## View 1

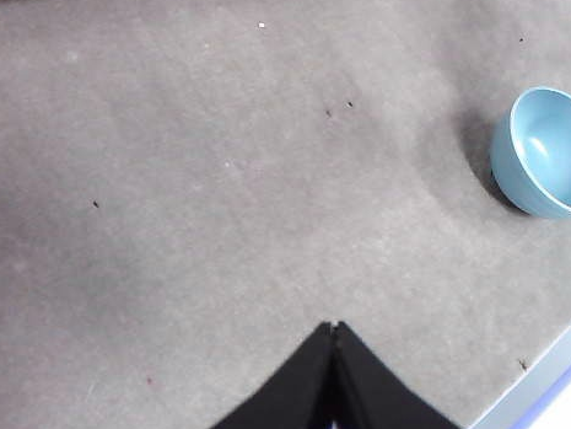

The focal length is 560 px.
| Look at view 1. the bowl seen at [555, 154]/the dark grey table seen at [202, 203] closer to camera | The dark grey table |
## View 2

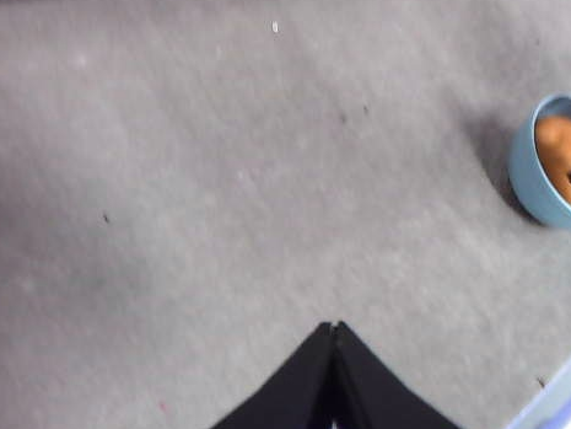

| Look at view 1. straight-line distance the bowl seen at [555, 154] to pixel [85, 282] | 41.4 cm |
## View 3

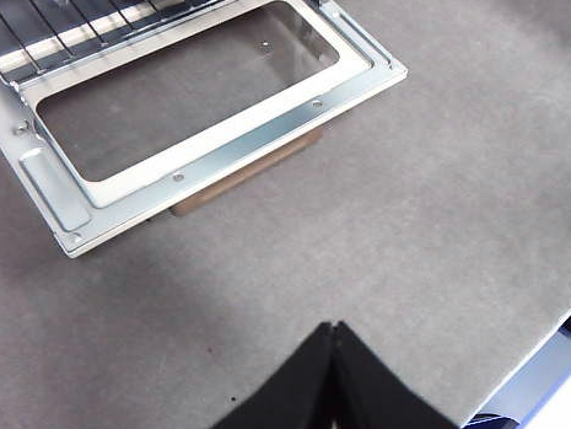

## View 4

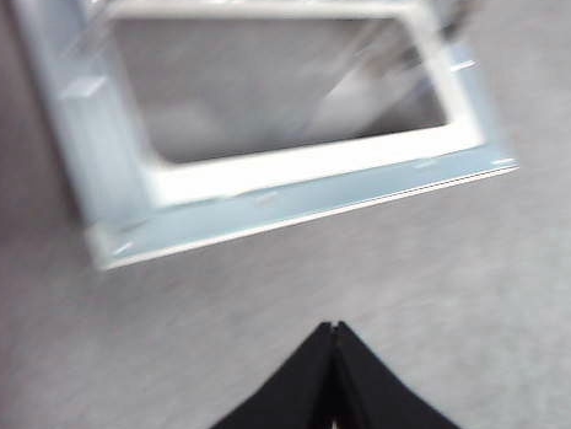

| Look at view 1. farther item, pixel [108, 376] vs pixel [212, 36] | Pixel [212, 36] |
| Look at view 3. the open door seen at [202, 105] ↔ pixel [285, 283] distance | 17.5 cm |
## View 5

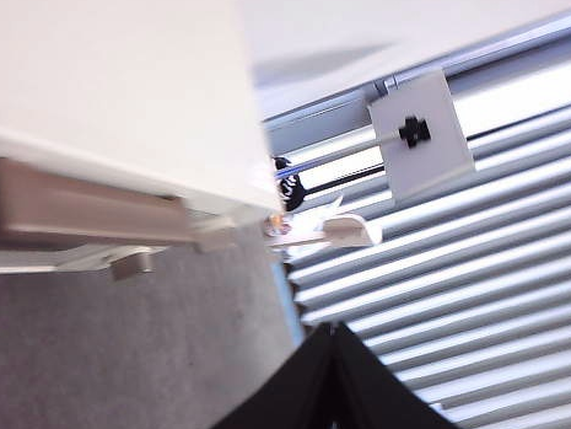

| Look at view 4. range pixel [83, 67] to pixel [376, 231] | 20.5 cm |
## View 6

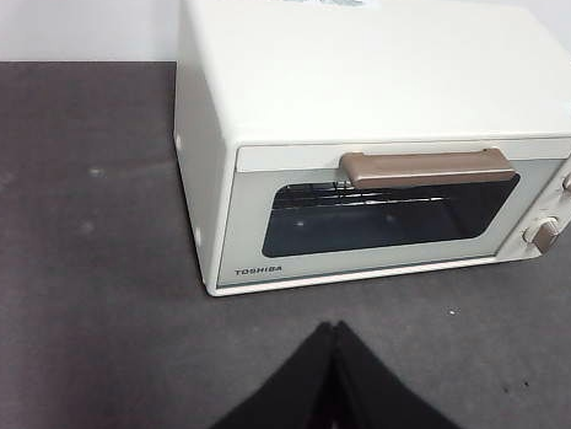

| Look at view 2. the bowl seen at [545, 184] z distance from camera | 41.2 cm |
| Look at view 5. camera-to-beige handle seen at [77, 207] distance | 22.6 cm |
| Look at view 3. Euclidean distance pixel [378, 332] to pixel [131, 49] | 28.7 cm |
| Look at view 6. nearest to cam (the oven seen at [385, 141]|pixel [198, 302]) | The oven seen at [385, 141] |
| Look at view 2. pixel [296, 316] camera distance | 35.9 cm |
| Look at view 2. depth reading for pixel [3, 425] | 28.4 cm |
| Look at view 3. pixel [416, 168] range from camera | 46.0 cm |
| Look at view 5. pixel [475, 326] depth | 231.8 cm |
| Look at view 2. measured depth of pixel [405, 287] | 39.7 cm |
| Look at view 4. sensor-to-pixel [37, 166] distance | 29.2 cm |
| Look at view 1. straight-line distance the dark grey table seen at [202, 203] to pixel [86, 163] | 7.4 cm |
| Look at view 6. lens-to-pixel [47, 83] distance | 67.2 cm |
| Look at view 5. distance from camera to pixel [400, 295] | 238.9 cm |
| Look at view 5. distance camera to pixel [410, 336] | 239.0 cm |
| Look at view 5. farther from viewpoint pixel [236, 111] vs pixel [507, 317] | Pixel [507, 317] |
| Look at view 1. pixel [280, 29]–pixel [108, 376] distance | 29.3 cm |
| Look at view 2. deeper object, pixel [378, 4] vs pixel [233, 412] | Pixel [378, 4] |
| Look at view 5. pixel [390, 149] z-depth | 121.4 cm |
